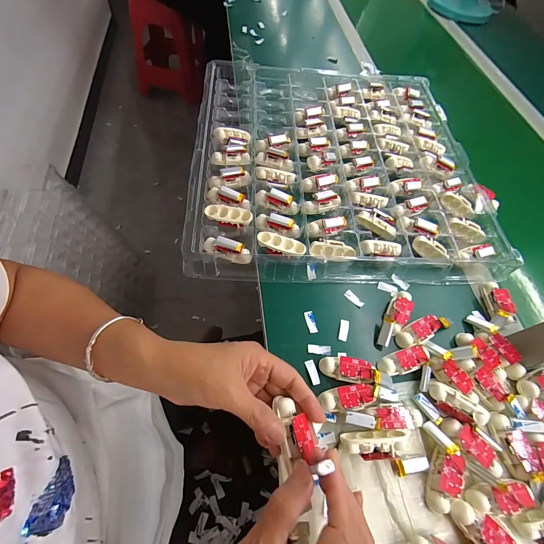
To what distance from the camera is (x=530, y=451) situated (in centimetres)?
29.1

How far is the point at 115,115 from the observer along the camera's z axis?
1.600 m

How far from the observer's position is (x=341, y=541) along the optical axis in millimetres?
170

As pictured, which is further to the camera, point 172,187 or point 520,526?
point 172,187

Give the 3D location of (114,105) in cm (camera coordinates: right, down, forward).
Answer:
(-87.7, -92.8, 159.0)

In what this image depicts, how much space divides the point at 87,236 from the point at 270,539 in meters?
0.927

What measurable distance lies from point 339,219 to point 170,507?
1.374ft

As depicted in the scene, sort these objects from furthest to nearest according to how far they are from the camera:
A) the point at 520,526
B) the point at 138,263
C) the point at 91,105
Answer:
the point at 91,105 > the point at 138,263 > the point at 520,526

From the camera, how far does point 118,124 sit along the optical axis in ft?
5.247

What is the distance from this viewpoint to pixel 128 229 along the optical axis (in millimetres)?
1224

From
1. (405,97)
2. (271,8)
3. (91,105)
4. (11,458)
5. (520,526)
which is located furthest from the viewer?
(91,105)

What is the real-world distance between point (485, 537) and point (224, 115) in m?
0.649

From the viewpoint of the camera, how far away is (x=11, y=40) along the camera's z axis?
3.470ft

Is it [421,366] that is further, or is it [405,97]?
[405,97]

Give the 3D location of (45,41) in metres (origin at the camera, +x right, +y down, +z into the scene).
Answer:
(-0.907, -0.925, 1.145)

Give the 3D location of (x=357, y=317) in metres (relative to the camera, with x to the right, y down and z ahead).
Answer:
(0.109, 0.059, 0.366)

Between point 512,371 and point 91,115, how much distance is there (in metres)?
1.896

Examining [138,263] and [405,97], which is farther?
[138,263]

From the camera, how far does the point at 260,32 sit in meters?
0.708

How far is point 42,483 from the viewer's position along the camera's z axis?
207 mm

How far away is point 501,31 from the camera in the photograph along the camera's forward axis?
90.6 centimetres

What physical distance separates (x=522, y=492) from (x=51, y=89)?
1733mm

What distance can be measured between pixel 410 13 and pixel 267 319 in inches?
61.14
